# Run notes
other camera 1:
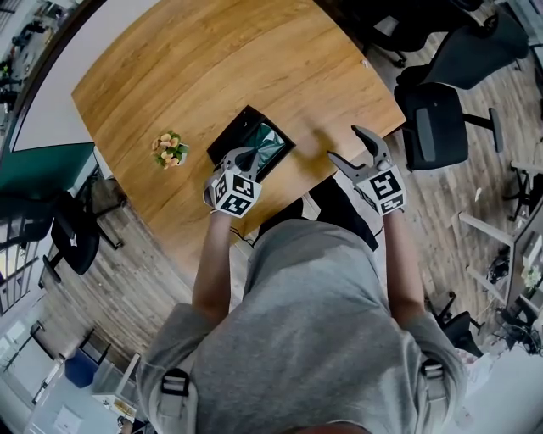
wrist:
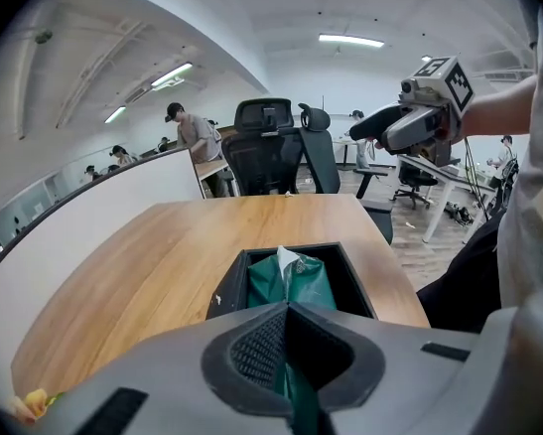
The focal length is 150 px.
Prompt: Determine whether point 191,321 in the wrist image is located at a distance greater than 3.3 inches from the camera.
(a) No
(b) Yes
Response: b

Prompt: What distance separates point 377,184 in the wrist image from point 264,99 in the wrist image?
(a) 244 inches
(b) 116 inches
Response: b

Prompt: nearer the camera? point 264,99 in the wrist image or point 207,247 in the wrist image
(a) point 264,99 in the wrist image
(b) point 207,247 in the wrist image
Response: b

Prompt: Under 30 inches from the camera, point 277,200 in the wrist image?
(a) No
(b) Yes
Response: b

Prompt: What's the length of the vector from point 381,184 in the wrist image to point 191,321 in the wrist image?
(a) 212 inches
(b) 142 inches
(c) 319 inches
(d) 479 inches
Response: b

